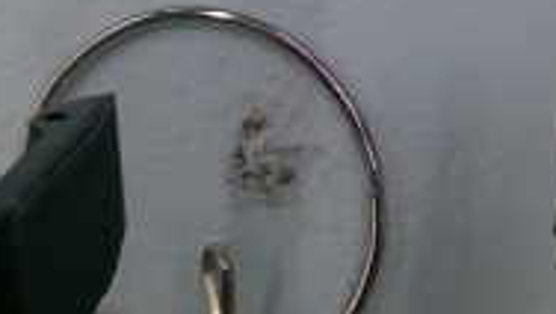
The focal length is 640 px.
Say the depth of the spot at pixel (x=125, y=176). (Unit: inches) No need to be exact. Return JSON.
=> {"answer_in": 6}
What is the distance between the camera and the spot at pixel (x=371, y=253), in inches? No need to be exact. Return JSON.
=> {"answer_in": 6}
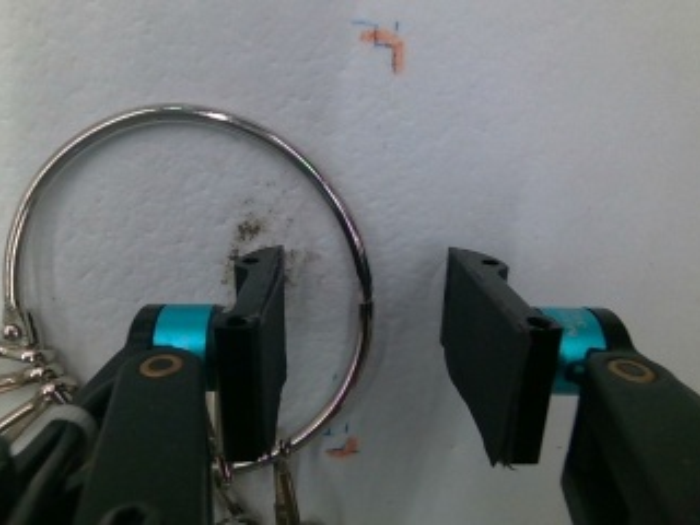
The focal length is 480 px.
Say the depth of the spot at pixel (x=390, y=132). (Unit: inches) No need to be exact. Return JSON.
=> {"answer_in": 4}
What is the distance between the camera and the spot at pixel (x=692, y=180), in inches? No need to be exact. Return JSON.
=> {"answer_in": 4}
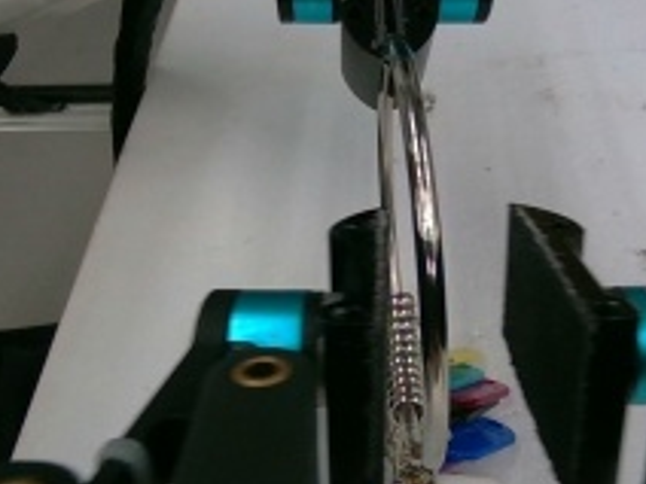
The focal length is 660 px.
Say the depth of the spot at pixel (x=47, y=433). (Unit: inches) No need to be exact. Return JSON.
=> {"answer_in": 10}
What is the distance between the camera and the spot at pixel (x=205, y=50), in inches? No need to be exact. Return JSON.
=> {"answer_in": 18}
